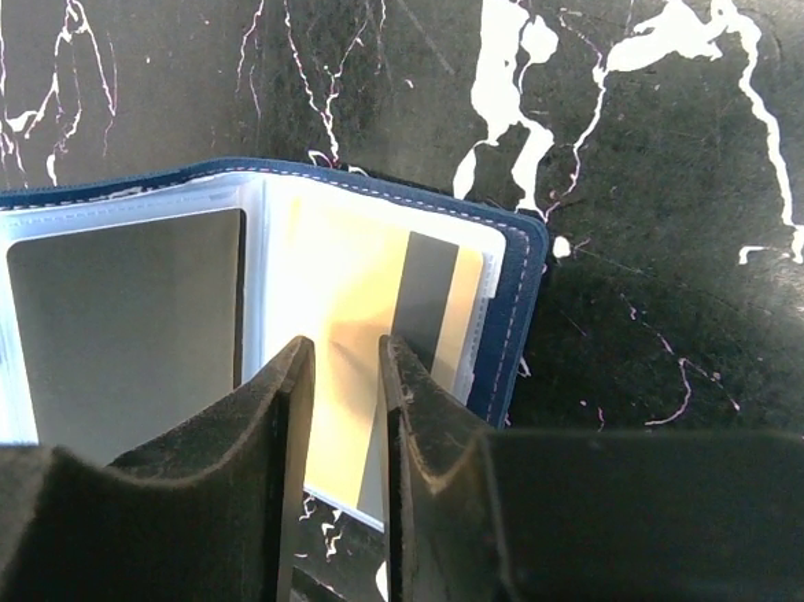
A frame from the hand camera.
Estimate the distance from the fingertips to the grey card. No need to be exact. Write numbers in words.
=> Fifty-three millimetres.
